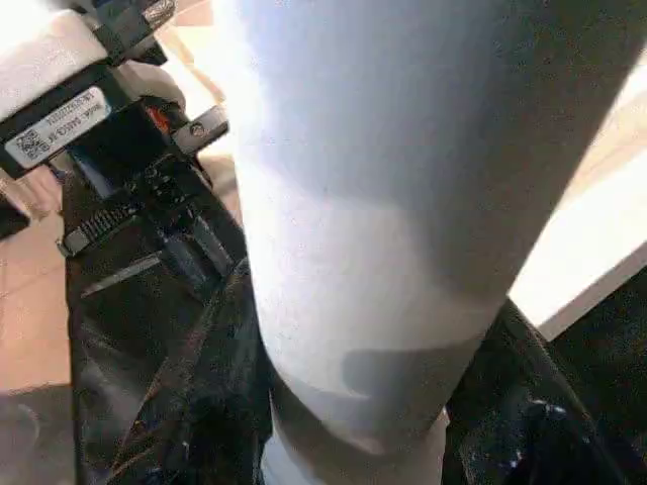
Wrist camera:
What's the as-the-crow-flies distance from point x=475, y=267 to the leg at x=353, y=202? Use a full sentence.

distance from point x=475, y=267 to the leg at x=353, y=202 is roughly 0.7 in

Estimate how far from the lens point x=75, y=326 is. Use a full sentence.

Point x=75, y=326 appears at a camera distance of 8.3 in.

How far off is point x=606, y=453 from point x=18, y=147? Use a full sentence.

The distance from point x=18, y=147 to point x=606, y=453 is 6.8 in.

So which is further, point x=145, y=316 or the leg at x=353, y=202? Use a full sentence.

Of the two, point x=145, y=316 and the leg at x=353, y=202, the farther is point x=145, y=316.

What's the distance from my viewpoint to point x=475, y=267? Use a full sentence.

Point x=475, y=267 is at a depth of 2.0 in.

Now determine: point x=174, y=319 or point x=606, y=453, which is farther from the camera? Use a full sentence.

Comparing how far point x=174, y=319 and point x=606, y=453 are from the camera, the farther is point x=174, y=319.

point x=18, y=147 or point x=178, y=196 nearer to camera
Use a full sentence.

Depth-wise, of point x=18, y=147 and point x=178, y=196, the nearer is point x=18, y=147.

